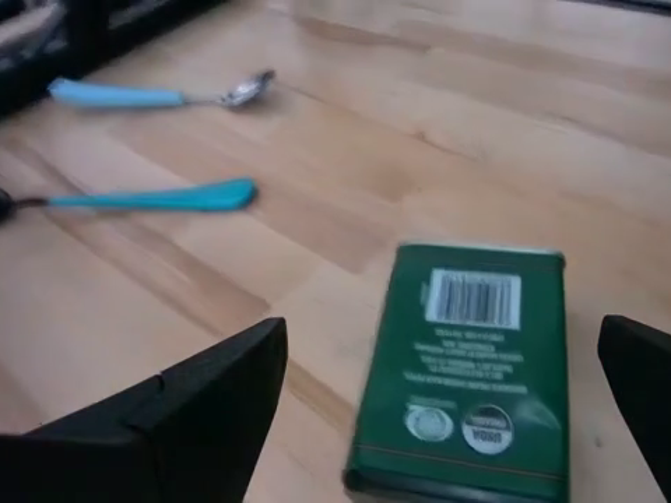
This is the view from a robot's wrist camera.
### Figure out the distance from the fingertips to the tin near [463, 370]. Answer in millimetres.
approx. 25 millimetres

